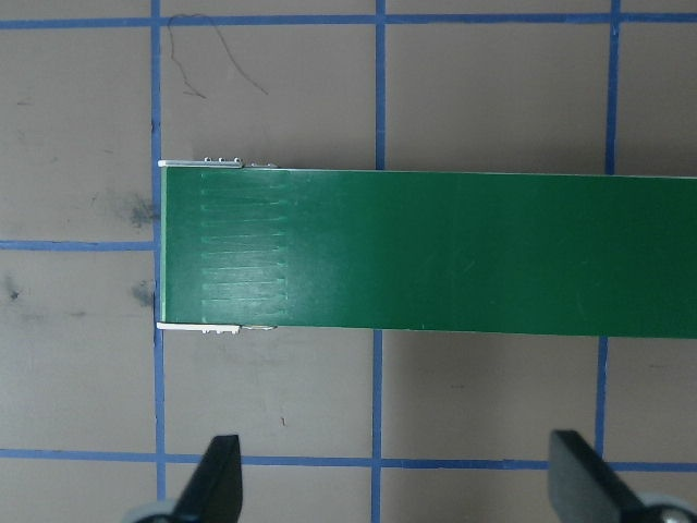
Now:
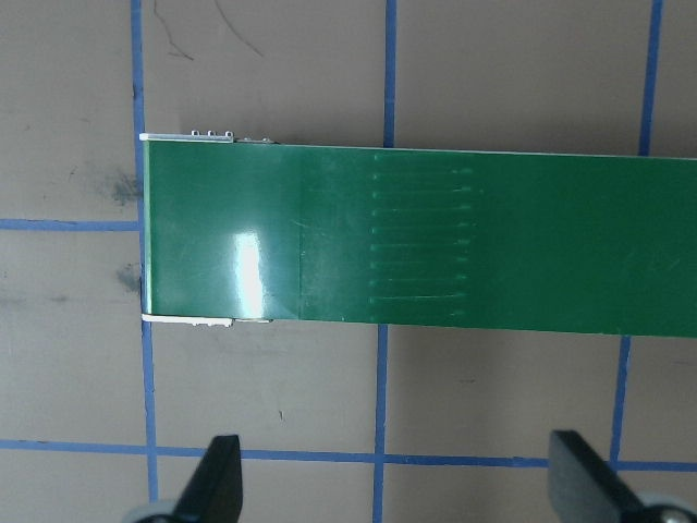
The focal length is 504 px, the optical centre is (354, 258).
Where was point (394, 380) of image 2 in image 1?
[389, 387]
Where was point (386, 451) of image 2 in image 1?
[382, 455]
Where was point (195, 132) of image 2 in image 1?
[207, 159]
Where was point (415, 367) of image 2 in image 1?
[408, 374]
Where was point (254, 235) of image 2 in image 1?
[260, 250]
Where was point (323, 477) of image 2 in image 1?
[324, 482]
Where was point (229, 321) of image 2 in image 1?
[236, 328]
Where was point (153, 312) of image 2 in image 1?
[166, 320]
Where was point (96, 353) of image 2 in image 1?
[111, 365]
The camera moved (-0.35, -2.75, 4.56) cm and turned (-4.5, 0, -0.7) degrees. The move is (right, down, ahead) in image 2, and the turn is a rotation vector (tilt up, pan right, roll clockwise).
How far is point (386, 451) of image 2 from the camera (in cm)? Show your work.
Same point in image 1: (382, 455)
Lens distortion: small
Corrected for the turn = (382, 455) rotated by (4.5, 0, 0.7) degrees = (379, 411)
Parallax in y = 411 - 451 = -40 px
Pixels from centre = 411 - 258 = 153 px
Depth = (focal length · move down - pixels from centre · move ahead) / parallax = (504 · (-2.75) - 153 · 4.56) / (-40) = (-1386 - 697.68) / (-40) = -2083.68 / (-40) = 52.1 cm
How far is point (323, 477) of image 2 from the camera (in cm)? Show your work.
Same point in image 1: (324, 482)
Lens distortion: small
Corrected for the turn = (324, 482) rotated by (4.5, 0, 0.7) degrees = (323, 436)
Parallax in y = 436 - 477 = -41 px
Pixels from centre = 436 - 258 = 178 px
Depth = (focal length · move down - pixels from centre · move ahead) / parallax = (504 · (-2.75) - 178 · 4.56) / (-41) = (-1386 - 811.68) / (-41) = -2197.68 / (-41) = 53.6 cm
